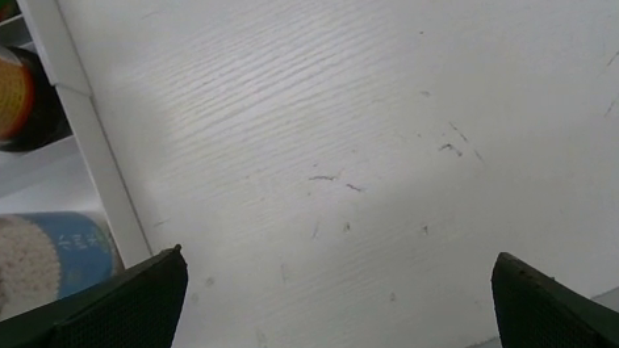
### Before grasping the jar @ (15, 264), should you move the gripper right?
No

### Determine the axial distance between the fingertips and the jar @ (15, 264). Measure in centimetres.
About 3.8 centimetres

